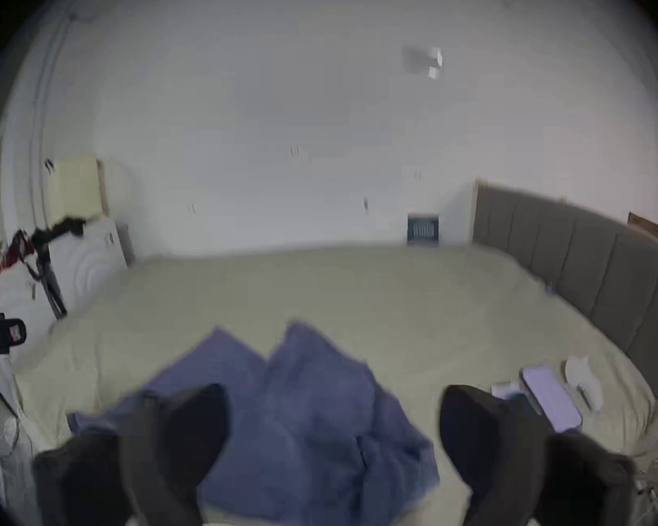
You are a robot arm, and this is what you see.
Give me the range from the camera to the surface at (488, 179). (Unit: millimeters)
About 1023 mm.

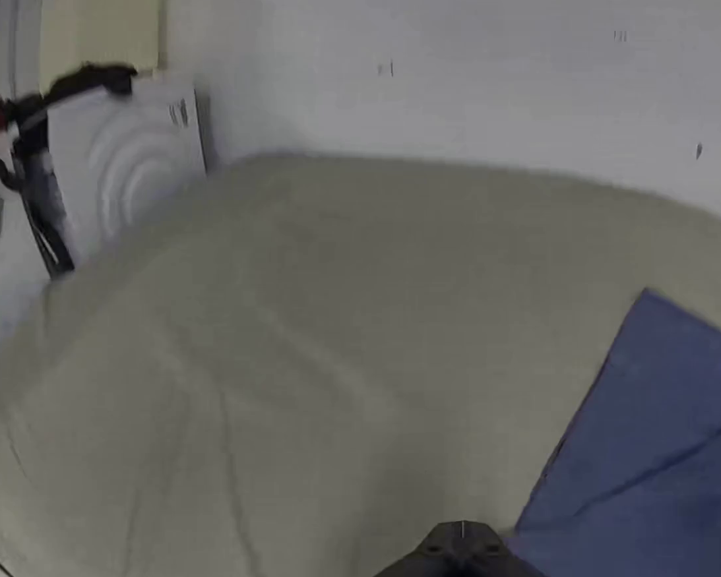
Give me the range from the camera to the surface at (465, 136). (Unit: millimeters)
About 1039 mm.

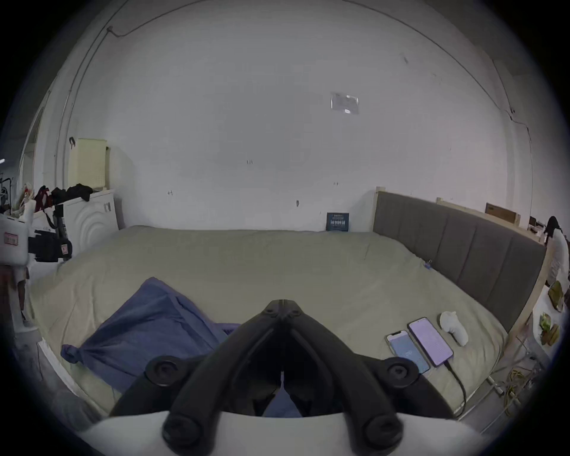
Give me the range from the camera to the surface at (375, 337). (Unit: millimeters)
About 322 mm.

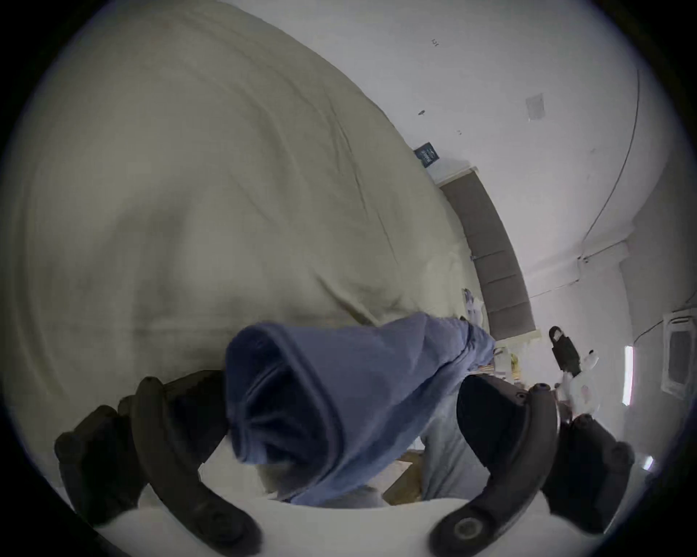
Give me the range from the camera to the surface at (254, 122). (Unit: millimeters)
About 137 mm.

